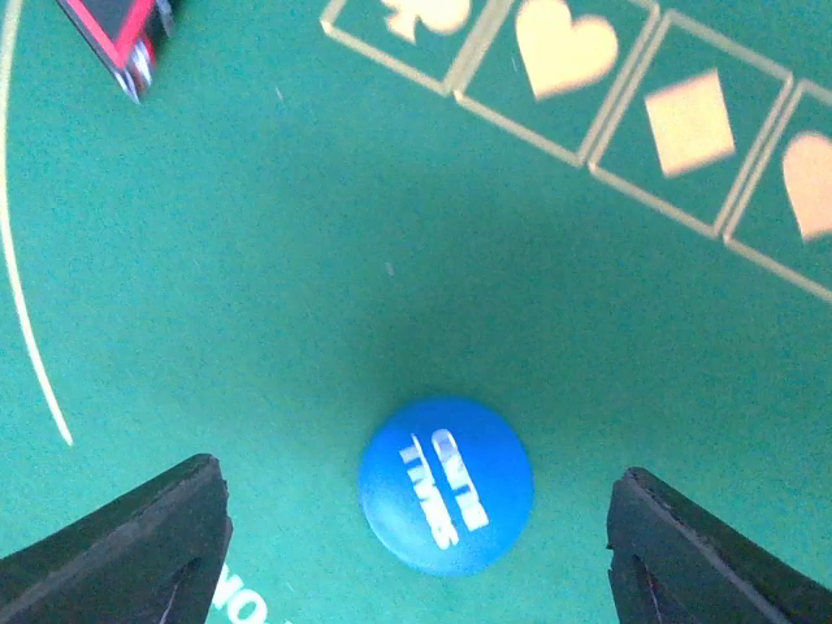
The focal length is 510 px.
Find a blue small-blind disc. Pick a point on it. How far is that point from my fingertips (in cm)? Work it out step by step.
Where the fingertips would meet: pixel (422, 491), depth ≈ 9.5 cm
Blue small-blind disc: pixel (446, 488), depth ≈ 14.2 cm
Ahead = object depth - fingertip depth = 14.2 - 9.5 = 4.7 cm
Right of the fingertips ≈ 0.7 cm
Down from the fingertips ≈ 1.6 cm
Total distance = sqrt(ahead^2 + right^2 + down^2) = sqrt(4.7^2 + 0.7^2 + 1.6^2) = 5.0 cm
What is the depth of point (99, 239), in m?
0.149
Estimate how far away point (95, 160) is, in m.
0.150
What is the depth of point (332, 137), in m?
0.151
